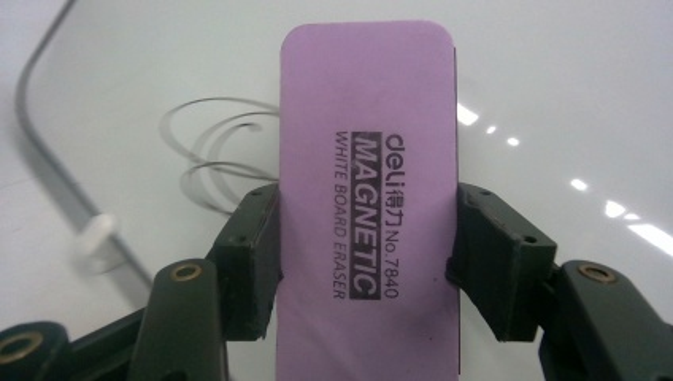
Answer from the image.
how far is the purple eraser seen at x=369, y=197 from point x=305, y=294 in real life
3.1 cm

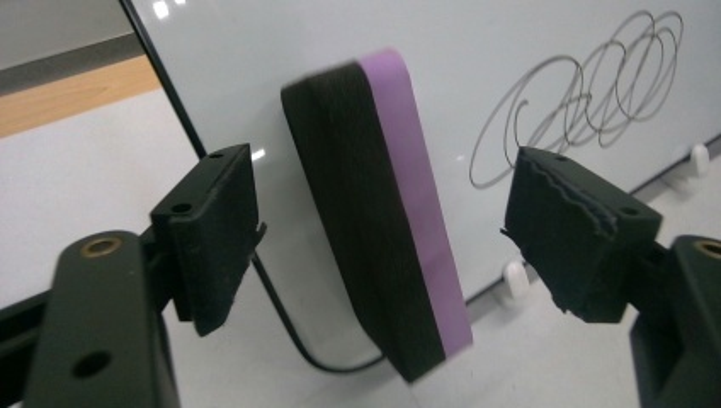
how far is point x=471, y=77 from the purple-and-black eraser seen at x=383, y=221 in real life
9.5 cm

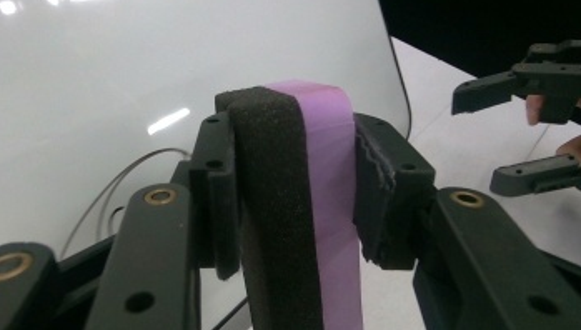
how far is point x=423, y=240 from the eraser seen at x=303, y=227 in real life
3.3 cm

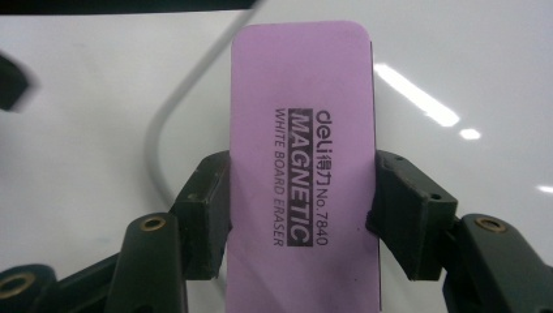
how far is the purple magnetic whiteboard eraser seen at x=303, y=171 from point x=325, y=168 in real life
0.7 cm

